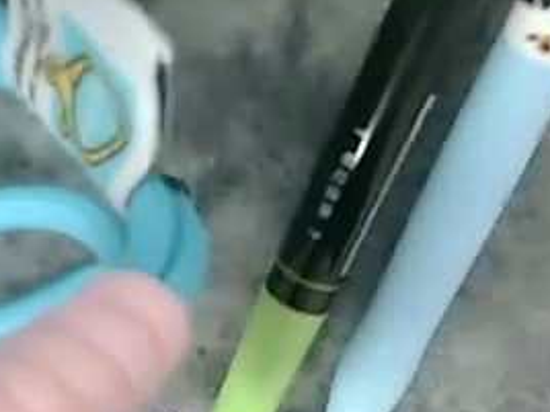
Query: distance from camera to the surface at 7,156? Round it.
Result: About 13 centimeters from the camera.
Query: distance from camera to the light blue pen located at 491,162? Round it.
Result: About 12 centimeters from the camera.
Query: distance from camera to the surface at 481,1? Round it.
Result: About 12 centimeters from the camera.
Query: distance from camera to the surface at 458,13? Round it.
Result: About 12 centimeters from the camera.
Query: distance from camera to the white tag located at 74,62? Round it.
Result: About 11 centimeters from the camera.
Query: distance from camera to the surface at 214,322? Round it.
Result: About 14 centimeters from the camera.
